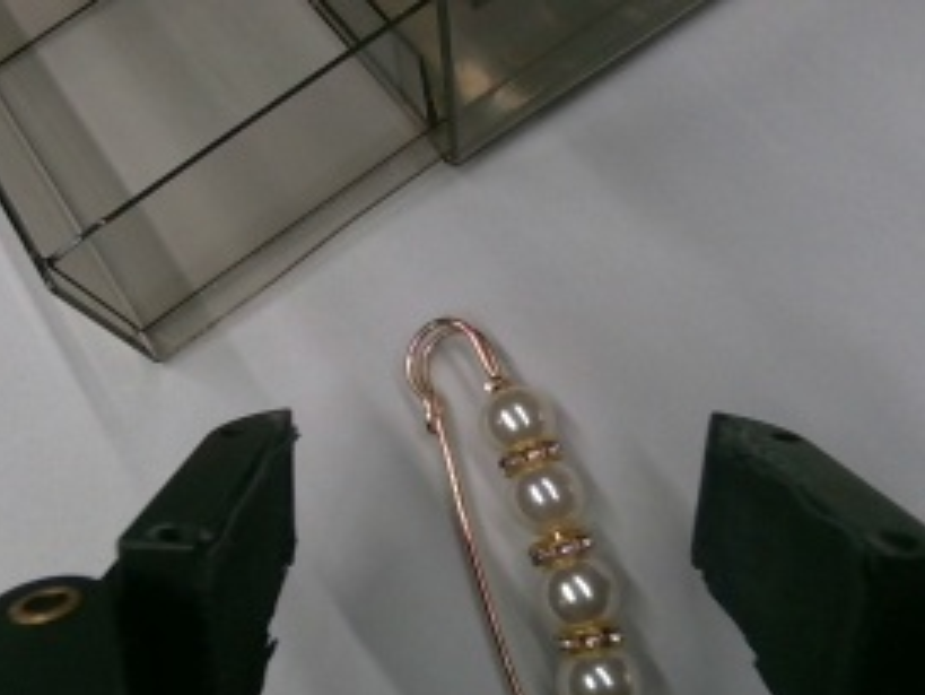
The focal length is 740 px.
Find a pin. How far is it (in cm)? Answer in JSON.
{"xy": [601, 693], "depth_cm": 10.2}
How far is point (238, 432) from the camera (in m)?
0.087
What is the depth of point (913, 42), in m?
0.133
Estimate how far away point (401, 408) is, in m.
0.122
